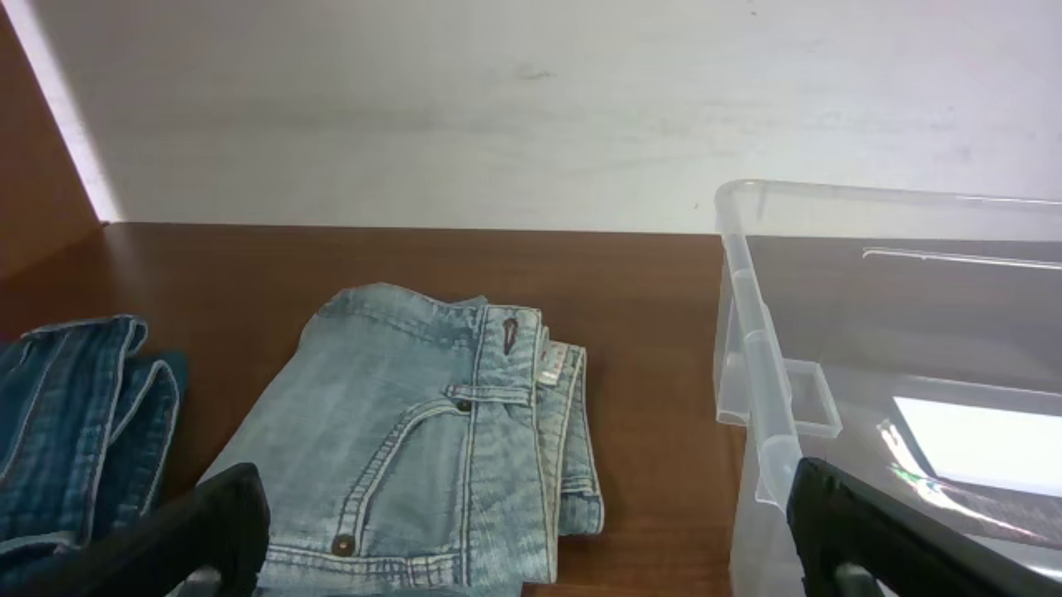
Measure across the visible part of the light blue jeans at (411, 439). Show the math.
Real size: about 19.6 cm
Opposite edges: (233, 439), (588, 439)
Size in pixels = 588 - 233 = 355 px
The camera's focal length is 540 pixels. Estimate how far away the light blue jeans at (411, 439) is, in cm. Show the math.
Distance from the camera = focal length * real size / size in pixels = 540 * 19.6 / 355 = 29.8 cm
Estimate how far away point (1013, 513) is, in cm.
29.0
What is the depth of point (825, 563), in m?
0.09
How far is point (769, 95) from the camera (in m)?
0.55
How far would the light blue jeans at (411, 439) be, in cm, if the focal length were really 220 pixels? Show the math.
Distance from the camera = focal length * real size / size in pixels = 220 * 19.6 / 355 = 12.1 cm
